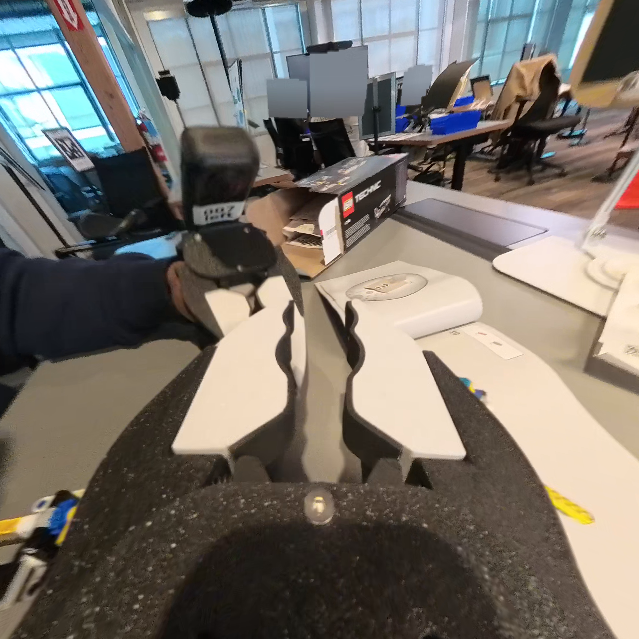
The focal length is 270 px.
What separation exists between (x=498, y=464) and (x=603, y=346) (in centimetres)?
23.4

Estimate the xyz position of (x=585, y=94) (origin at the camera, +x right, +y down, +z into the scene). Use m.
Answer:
(0.294, -0.248, 0.296)

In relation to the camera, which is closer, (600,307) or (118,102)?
(600,307)

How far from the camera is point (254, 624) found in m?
0.037

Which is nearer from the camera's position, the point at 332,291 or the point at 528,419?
the point at 528,419

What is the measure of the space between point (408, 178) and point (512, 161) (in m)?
1.295

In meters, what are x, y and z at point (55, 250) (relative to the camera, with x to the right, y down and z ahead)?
(-0.493, -0.129, 0.501)

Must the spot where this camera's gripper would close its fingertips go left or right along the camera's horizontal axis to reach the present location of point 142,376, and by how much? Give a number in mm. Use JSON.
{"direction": "left", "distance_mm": 183}

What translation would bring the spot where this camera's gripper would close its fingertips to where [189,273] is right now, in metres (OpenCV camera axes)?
(-0.098, -0.026, 0.059)

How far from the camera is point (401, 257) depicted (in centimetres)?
39.5

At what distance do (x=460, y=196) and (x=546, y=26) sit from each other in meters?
7.686

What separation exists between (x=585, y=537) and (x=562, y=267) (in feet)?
0.928

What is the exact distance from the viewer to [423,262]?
14.76 inches

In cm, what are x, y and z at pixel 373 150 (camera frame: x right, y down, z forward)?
(39.1, -123.1, 195.1)

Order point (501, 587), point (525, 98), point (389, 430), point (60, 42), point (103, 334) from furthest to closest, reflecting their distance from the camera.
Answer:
point (60, 42), point (525, 98), point (103, 334), point (389, 430), point (501, 587)

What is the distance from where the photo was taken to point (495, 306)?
0.920ft

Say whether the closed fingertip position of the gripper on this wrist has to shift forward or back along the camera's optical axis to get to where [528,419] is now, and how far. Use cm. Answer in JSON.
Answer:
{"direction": "forward", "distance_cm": 3.1}

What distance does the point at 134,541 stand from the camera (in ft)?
0.147

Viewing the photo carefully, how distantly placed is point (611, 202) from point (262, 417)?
17.52 inches

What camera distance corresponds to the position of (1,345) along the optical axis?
290 mm

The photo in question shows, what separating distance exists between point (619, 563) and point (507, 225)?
424 mm

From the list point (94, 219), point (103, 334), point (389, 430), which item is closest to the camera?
point (389, 430)

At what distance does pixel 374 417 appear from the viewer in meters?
0.071

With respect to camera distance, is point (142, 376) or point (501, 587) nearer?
point (501, 587)

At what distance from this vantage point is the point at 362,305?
122 millimetres

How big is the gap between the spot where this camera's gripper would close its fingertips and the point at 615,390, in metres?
0.224

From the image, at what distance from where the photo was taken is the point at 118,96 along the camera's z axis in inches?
82.13
